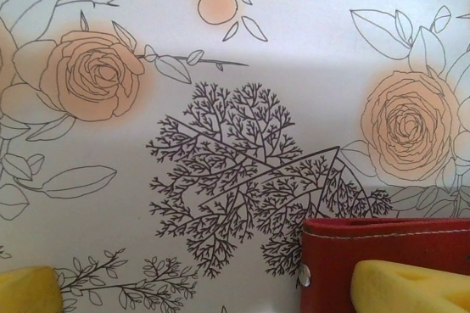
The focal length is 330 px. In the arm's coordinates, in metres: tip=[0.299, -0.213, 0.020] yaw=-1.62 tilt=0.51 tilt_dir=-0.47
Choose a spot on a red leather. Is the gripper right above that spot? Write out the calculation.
Red leather: pixel (358, 250)
Going straight down, the gripper lands at: (208, 265)
Offset right in the image ~ 0.042 m
Offset up in the image ~ 0.006 m
Image right, in the arm's axes = (cos(yaw), sin(yaw)) = (cos(-1.62), sin(-1.62)) = (-0.049, -0.999)
Image up, in the arm's axes = (-sin(yaw), cos(yaw)) = (0.999, -0.049)
Move = offset right * image right + offset up * image up = 0.042 * (-0.049, -0.999) + 0.006 * (0.999, -0.049) = (0.004, -0.042) m
New position = tip + move = (0.299, -0.213) + (0.004, -0.042) = (0.303, -0.255) m
Length of the move = sqrt(0.004**2 + (-0.042)**2) = 0.042 m
Lined up (within 0.02 m)? 0.042 >= 0.02, so no
